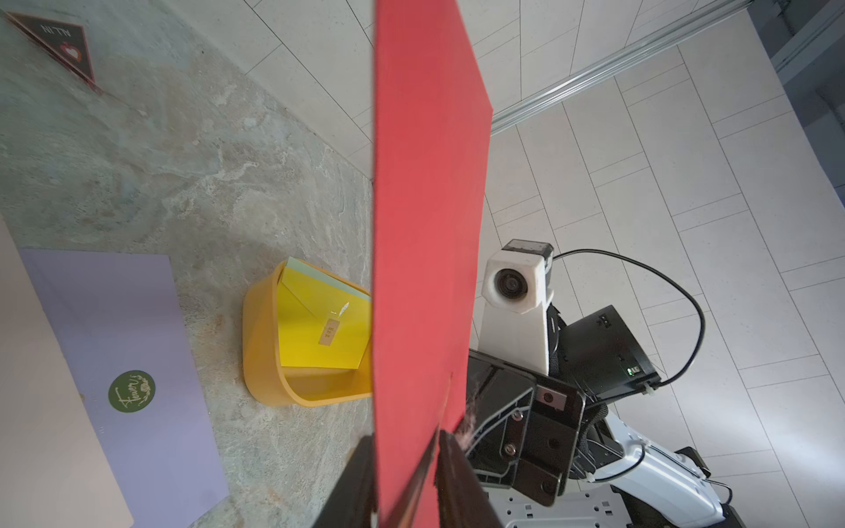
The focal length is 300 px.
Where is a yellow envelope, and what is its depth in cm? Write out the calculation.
Position in the image: (324, 310)
Edges: (322, 367), (325, 273)
Span in the image = √((325 − 322)² + (367 − 273)²) = 94 px
True span ≈ 13.4 cm
Distance from the camera = focal length × true span / span in the image = 300 × 13.4 / 94 = 42.8 cm
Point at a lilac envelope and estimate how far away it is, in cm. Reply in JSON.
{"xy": [107, 295], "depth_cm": 23.1}
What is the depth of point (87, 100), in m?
0.26
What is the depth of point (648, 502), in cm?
34.2
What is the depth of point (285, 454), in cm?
33.4
